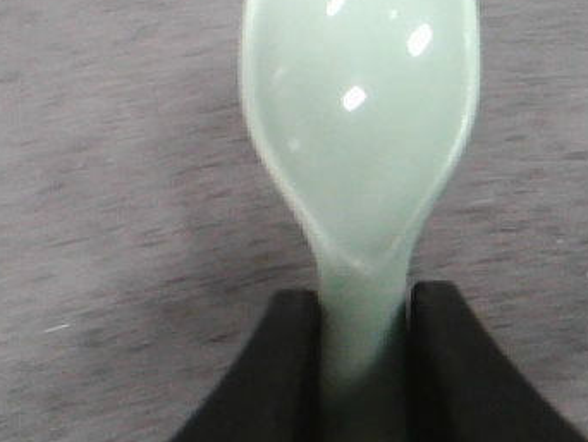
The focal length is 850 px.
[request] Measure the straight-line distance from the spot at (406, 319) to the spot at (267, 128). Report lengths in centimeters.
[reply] 4.3 cm
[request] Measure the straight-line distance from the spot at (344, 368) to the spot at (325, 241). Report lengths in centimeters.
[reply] 1.8 cm
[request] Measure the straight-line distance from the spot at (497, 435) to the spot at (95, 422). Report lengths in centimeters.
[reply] 21.4 cm
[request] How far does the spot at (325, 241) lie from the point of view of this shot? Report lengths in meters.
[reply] 0.121 m
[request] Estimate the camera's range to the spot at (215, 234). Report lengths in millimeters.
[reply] 293 mm
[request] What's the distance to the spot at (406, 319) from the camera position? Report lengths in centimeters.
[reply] 11.6 cm
